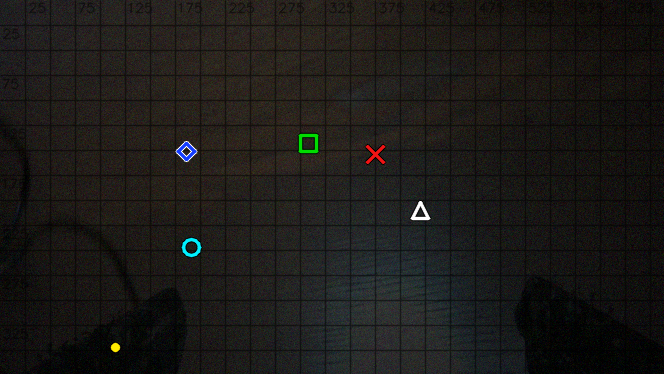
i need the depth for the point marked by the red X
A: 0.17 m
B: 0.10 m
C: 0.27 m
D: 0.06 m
C: 0.27 m
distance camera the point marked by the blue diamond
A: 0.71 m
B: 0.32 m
B: 0.32 m
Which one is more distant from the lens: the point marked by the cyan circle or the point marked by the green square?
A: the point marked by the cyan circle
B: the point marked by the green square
A: the point marked by the cyan circle
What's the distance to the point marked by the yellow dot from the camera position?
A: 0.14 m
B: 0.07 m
B: 0.07 m
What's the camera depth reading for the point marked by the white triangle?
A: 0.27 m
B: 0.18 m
A: 0.27 m
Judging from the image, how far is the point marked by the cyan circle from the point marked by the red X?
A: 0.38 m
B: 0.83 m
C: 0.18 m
C: 0.18 m
